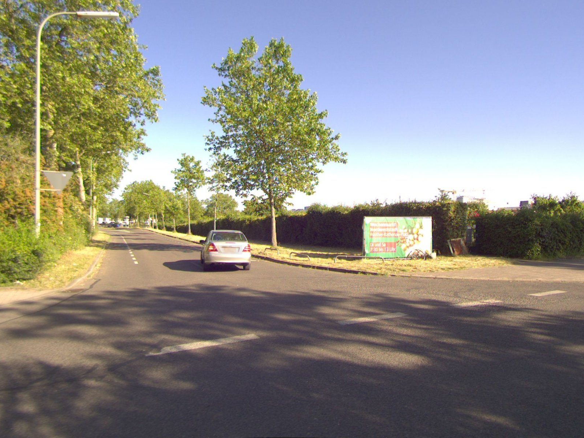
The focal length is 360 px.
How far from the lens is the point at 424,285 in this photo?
9.36 metres

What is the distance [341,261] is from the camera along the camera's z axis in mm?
14256

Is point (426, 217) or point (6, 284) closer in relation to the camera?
point (6, 284)

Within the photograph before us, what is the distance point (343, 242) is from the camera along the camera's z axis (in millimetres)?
25164

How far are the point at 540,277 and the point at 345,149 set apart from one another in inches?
477

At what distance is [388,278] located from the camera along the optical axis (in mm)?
10711

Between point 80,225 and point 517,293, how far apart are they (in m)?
24.6

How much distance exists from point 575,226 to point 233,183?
18678 mm

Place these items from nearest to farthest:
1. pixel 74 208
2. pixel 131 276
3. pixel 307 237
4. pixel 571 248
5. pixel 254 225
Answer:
pixel 131 276, pixel 571 248, pixel 74 208, pixel 307 237, pixel 254 225

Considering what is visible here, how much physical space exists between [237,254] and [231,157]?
11.5 meters

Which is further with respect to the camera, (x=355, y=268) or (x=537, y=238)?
(x=537, y=238)

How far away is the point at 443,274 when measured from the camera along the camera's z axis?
11687 mm

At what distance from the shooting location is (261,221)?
128ft

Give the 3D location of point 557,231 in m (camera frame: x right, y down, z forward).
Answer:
(12.90, 0.60, 17.64)

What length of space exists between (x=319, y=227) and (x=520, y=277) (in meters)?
17.5

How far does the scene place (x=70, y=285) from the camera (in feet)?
30.9

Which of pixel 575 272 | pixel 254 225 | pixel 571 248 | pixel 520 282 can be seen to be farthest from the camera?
pixel 254 225

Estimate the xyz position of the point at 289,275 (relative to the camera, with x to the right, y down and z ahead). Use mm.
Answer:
(-94, 1701, 11369)

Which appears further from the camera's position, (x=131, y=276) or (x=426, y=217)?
(x=426, y=217)

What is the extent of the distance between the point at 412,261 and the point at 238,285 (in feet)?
25.0

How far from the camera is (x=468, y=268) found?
504 inches

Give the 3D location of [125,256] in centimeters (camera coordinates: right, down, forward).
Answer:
(-816, 176, 1742)

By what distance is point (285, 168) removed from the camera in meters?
19.5
